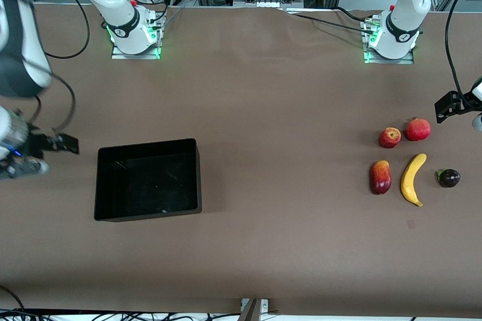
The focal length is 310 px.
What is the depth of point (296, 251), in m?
1.02
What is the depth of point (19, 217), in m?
1.05
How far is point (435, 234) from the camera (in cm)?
103.4
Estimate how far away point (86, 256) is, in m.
1.01
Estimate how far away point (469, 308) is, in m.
0.96
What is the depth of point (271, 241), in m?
1.03
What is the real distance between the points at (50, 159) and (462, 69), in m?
1.60
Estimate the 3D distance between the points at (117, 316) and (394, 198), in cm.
97.4
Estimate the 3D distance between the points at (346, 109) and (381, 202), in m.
0.37
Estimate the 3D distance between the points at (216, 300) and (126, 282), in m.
0.29
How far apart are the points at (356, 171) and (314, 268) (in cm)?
36.8
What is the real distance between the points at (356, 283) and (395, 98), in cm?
69.8
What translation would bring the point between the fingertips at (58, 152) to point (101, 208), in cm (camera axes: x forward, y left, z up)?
19.1, -1.5, -17.4
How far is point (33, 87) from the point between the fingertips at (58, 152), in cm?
30.1
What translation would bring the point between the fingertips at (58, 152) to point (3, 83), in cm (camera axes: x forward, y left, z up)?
-28.2, -8.9, 10.5
